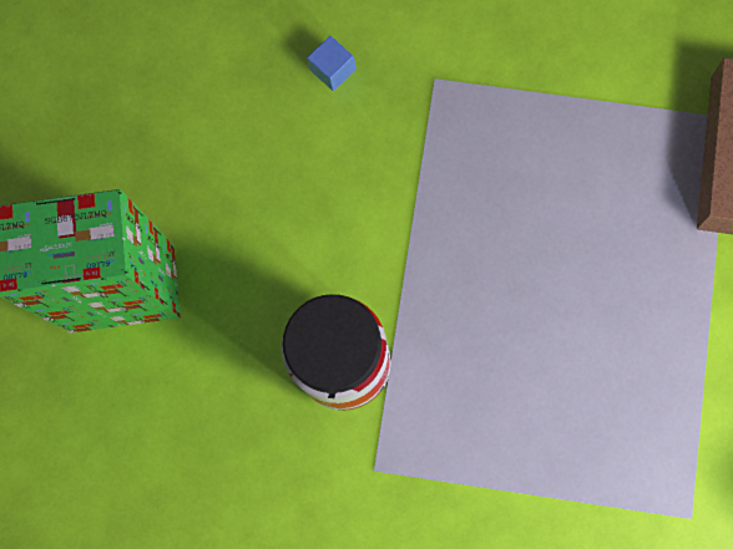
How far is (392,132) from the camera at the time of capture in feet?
2.987

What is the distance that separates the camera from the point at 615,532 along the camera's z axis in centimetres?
82.7

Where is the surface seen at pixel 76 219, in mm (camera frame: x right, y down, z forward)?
(-199, -38, 740)

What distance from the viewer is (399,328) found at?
871 millimetres

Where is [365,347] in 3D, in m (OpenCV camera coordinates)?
(0.000, 0.052, 0.753)

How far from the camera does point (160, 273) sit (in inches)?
32.74

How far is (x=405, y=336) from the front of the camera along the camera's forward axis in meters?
0.869

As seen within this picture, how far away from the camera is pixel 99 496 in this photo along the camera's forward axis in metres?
0.857

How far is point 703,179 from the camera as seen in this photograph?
873mm

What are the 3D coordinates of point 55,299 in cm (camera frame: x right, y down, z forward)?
(-22.1, 1.8, 76.9)

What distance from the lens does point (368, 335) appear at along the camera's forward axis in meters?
0.754

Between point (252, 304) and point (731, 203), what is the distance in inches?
15.54

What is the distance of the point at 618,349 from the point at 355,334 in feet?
0.774

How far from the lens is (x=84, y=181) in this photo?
3.006 feet
